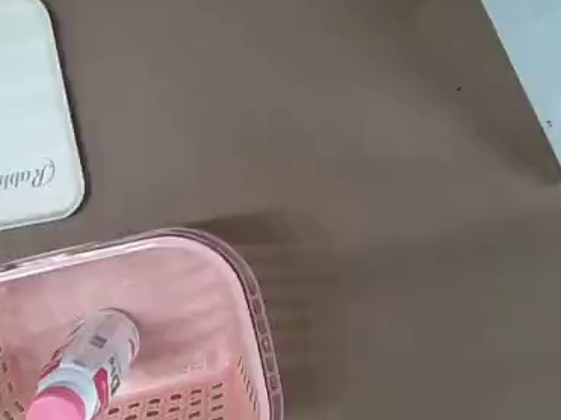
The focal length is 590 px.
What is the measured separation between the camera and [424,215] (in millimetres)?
609

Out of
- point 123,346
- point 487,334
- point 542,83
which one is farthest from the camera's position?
point 487,334

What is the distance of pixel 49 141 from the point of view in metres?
0.57

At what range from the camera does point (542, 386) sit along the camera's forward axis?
63.2cm

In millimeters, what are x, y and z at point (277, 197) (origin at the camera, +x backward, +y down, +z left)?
(-594, -12, 4)

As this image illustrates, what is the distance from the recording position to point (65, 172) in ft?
1.87

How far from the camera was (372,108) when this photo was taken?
597 millimetres

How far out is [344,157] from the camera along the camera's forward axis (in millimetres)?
598

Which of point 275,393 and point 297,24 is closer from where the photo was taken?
point 275,393

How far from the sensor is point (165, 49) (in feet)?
1.89

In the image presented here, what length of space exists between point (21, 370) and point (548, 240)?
55.8 cm

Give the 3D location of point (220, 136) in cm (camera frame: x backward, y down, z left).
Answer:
(-58.5, -7.2, 6.1)

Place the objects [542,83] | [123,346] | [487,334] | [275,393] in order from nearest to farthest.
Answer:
[275,393]
[123,346]
[542,83]
[487,334]

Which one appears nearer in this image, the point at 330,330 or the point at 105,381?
the point at 105,381

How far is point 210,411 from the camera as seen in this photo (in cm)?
52.5

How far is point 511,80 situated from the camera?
1.990 ft

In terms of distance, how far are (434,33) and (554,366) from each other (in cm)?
36.3

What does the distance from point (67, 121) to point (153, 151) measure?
89 millimetres

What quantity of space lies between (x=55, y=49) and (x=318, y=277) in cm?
34.3

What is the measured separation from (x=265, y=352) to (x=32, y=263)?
7.28 inches

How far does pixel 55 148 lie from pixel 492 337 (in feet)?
1.59

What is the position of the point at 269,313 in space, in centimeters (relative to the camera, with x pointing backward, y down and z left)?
(-60.2, 10.7, 1.2)

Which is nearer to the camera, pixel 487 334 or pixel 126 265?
pixel 126 265
